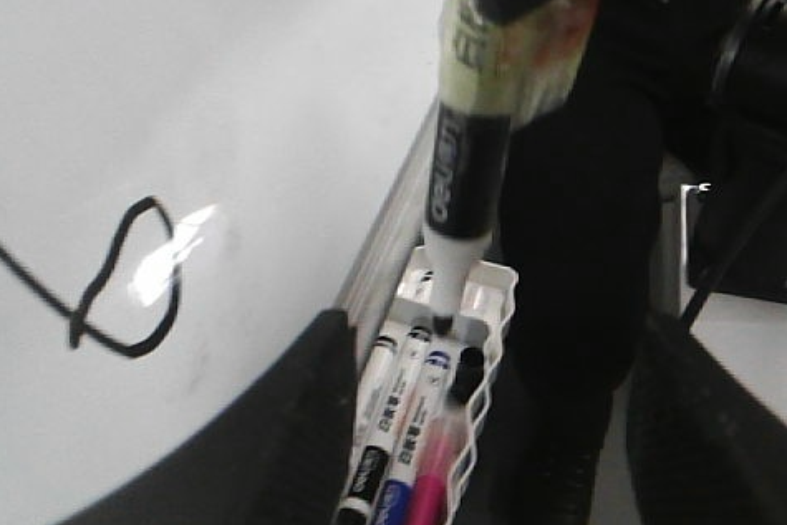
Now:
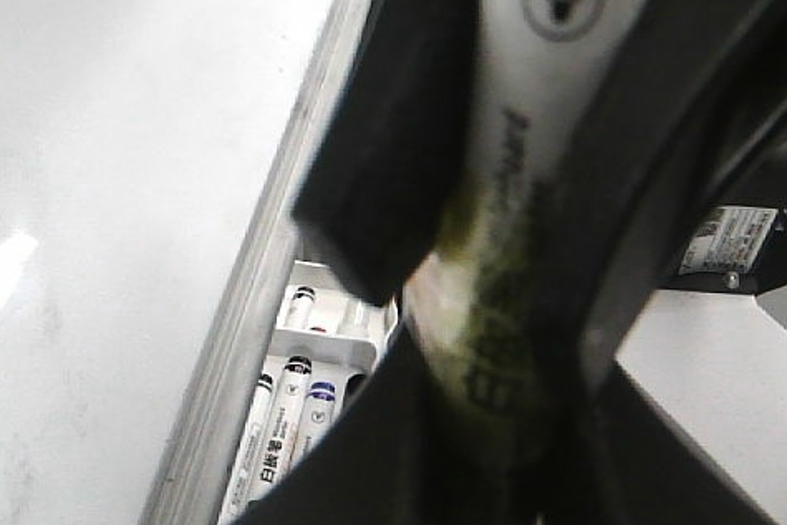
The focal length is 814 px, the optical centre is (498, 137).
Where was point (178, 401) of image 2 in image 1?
hidden
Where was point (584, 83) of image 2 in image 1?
moved
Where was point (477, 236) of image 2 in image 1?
moved
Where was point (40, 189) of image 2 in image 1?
[231, 138]
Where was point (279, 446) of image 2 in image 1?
[397, 401]
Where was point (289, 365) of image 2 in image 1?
[412, 332]
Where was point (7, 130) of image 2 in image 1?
[211, 89]
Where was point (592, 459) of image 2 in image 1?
on the gripper
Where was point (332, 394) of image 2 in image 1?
[447, 363]
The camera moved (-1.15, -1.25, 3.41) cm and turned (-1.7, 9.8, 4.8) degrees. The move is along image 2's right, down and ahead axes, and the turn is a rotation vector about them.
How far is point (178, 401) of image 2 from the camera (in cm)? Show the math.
Match in image 1: hidden, so can't triangulate
Estimated depth ≈ 22.9 cm
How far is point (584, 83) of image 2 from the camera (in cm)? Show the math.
Match in image 1: it moved, so can't triangulate
Estimated depth ≈ 6.9 cm
